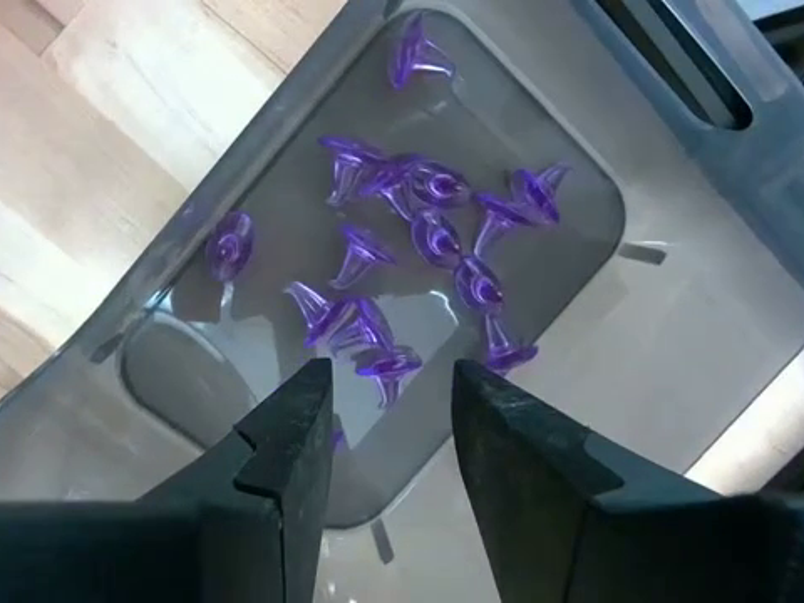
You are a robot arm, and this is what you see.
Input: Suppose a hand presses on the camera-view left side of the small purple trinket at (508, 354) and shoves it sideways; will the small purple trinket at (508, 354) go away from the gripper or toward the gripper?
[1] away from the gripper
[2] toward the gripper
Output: 1
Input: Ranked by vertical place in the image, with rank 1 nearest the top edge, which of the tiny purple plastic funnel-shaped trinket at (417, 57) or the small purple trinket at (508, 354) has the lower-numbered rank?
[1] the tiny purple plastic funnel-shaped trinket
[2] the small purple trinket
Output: 1
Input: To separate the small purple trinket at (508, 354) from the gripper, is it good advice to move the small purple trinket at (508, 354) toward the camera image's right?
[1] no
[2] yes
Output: 2
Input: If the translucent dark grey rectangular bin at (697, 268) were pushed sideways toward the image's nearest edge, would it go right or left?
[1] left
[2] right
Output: 2
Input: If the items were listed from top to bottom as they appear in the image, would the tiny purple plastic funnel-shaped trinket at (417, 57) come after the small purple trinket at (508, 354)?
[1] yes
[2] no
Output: 2
